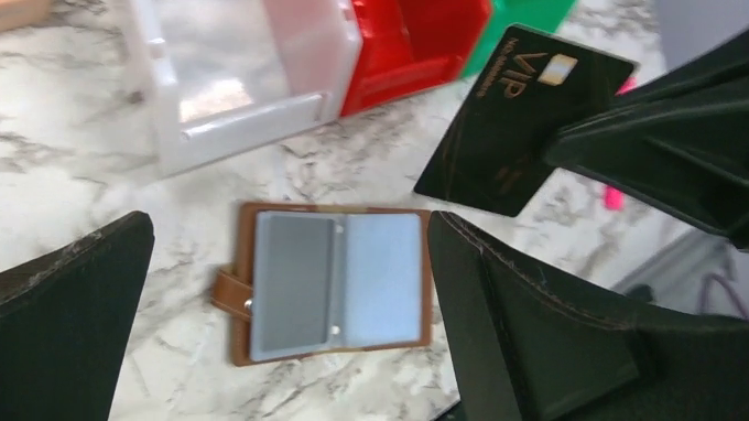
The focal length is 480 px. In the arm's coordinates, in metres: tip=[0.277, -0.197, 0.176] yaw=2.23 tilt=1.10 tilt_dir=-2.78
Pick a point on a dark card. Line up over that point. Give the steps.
Dark card: at (549, 82)
Spot straight below the gripper: (165, 227)
Offset right in the picture ≈ 0.091 m
Offset up in the picture ≈ 0.052 m
Picture right, in the arm's axes = (cos(yaw), sin(yaw)) = (cos(2.23), sin(2.23)) = (-0.612, 0.790)
Picture up, in the arm's axes = (-sin(yaw), cos(yaw)) = (-0.790, -0.612)
Move = offset right · picture right + offset up · picture up = 0.091 · (-0.612, 0.790) + 0.052 · (-0.790, -0.612) = (-0.097, 0.040) m
Goal = tip + move = (0.277, -0.197) + (-0.097, 0.040) = (0.180, -0.157) m
Distance to move = √((-0.097)² + 0.040²) = 0.105 m
Lined up before moving (within 0.02 m)? 0.105 ≥ 0.02, so no
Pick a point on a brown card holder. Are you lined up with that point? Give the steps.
Brown card holder: at (230, 294)
Spot straight below the gripper: (165, 227)
Offset right in the picture ≈ 0.038 m
Offset up in the picture ≈ -0.041 m
Picture right, in the arm's axes = (cos(yaw), sin(yaw)) = (cos(2.23), sin(2.23)) = (-0.612, 0.790)
Picture up, in the arm's axes = (-sin(yaw), cos(yaw)) = (-0.790, -0.612)
Move = offset right · picture right + offset up · picture up = 0.038 · (-0.612, 0.790) + (-0.041) · (-0.790, -0.612) = (0.009, 0.055) m
Goal = tip + move = (0.277, -0.197) + (0.009, 0.055) = (0.286, -0.142) m
Distance to move = √(0.009² + 0.055²) = 0.056 m
Lined up (within 0.02 m)? 0.056 ≥ 0.02, so no
